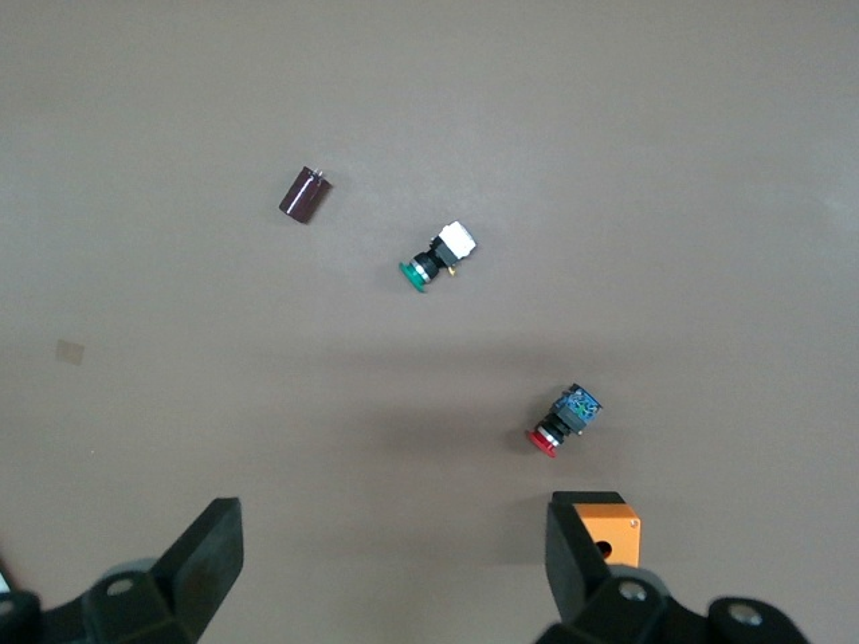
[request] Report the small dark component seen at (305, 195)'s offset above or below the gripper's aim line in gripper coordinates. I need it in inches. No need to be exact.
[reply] The gripper should go 6in up.
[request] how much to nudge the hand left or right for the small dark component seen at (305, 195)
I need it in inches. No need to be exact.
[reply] From here, 5in to the left.
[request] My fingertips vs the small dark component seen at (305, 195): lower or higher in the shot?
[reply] In the shot, the fingertips appear lower than the small dark component seen at (305, 195).
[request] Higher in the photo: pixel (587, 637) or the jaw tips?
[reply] The jaw tips are higher in the photo.
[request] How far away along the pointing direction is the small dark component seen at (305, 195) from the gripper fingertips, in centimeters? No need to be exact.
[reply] Around 38cm forward.
